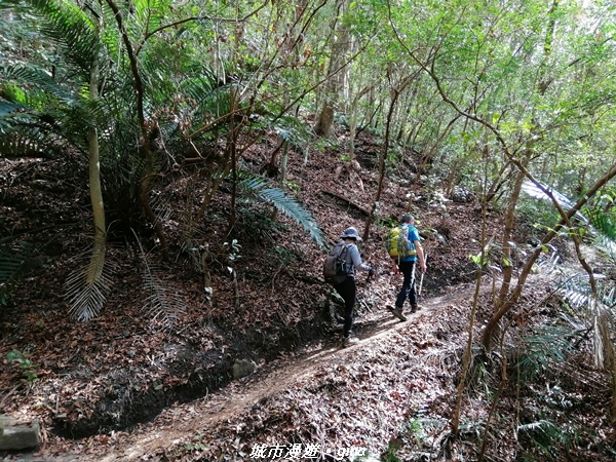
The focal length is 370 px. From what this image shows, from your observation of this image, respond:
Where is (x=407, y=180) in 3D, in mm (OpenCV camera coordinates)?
(3881, -1991, 14484)

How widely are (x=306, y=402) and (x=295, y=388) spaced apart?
253mm

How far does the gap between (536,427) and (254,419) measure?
13.5 feet

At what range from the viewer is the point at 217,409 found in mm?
4391

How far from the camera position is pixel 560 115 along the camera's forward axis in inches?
201

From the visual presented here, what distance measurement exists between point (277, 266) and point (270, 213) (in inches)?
52.9

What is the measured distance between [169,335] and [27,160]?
4445 millimetres

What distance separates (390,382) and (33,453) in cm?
417

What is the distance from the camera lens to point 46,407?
3646mm

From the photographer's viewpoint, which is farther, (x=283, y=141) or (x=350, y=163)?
(x=350, y=163)

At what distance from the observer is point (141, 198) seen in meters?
5.34

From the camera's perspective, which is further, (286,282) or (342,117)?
(342,117)

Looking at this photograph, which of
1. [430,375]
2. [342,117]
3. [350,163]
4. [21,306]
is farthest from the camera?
[342,117]

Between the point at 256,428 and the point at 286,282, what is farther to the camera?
the point at 286,282

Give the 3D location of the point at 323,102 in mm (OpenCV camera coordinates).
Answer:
(576, -4660, 13375)

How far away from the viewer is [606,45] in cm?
938

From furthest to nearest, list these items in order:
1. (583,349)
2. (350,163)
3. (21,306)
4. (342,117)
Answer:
(342,117), (350,163), (583,349), (21,306)

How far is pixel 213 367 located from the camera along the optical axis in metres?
4.84

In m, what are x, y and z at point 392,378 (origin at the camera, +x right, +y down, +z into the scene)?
(1.23, 2.14, 5.38)

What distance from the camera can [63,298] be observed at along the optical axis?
4.76 m

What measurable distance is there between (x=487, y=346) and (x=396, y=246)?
7.17ft

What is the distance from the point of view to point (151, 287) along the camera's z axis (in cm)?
508

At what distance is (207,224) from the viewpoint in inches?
267
